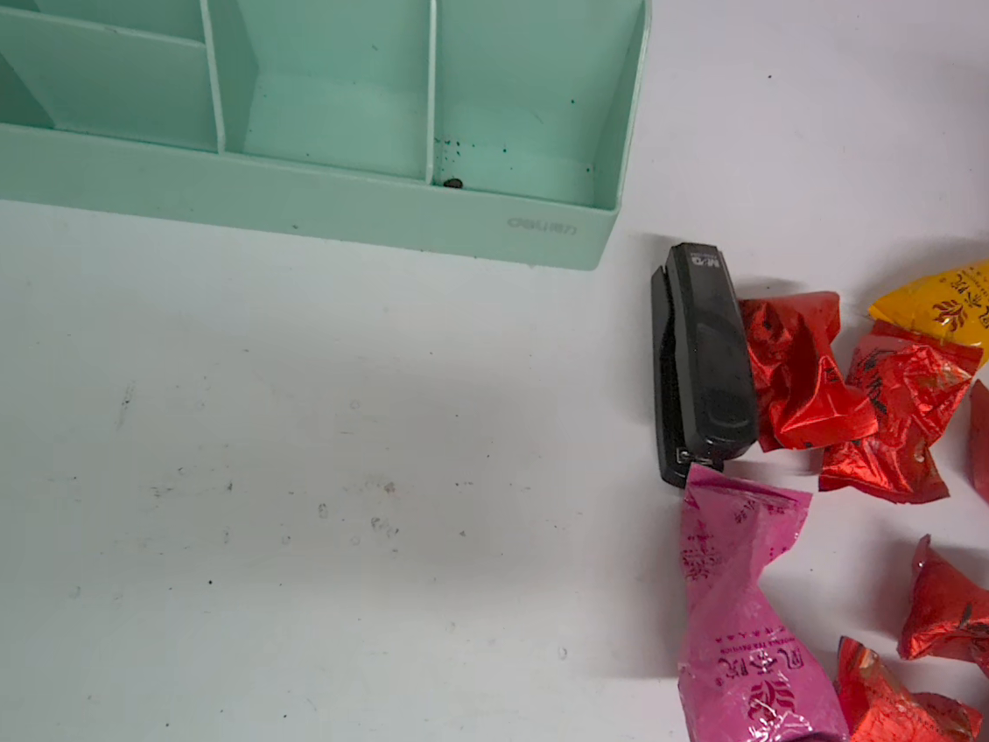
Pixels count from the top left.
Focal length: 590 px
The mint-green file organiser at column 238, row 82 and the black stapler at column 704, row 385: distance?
22.2 centimetres
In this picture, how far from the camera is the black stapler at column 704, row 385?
24.5 centimetres
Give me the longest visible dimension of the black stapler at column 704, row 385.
10.0 centimetres
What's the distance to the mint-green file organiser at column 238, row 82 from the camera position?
23.9 centimetres
